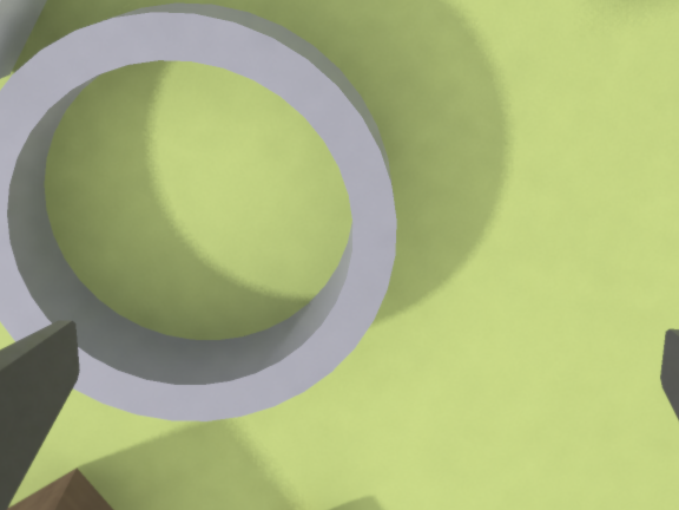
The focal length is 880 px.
left or right from the jaws to the roll of tape located at (x=112, y=340): Left
TCP to the roll of tape located at (x=112, y=340) along tool axis: 7 cm
jaw alignment to the point at (x=440, y=65): Right 2 cm, then up 4 cm
